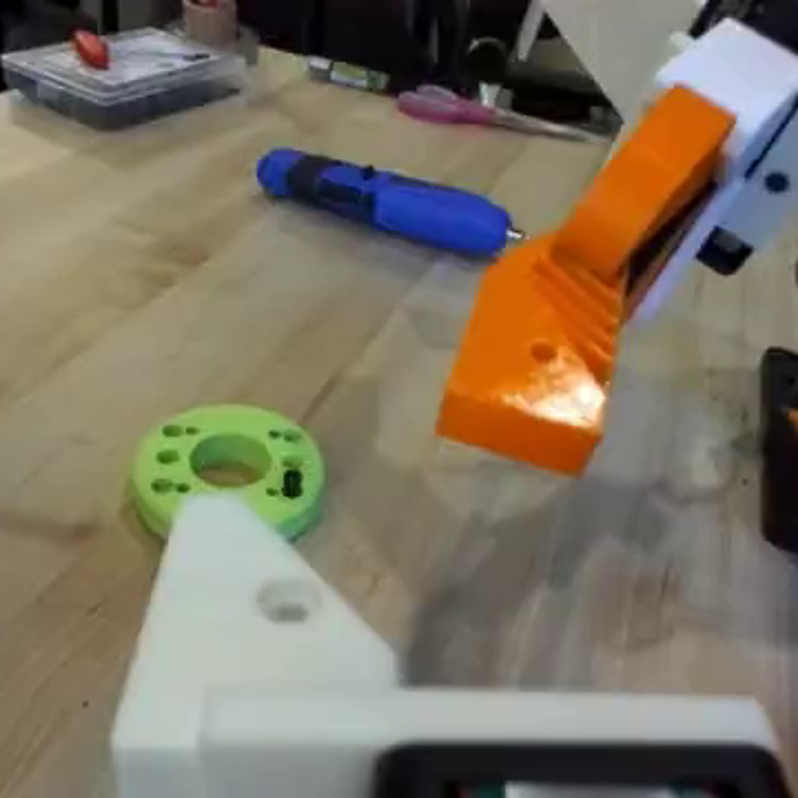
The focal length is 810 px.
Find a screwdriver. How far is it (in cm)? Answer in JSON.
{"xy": [446, 218], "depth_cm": 60.4}
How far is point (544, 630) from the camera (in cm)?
35.2
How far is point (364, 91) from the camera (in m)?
0.92
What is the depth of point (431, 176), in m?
0.75
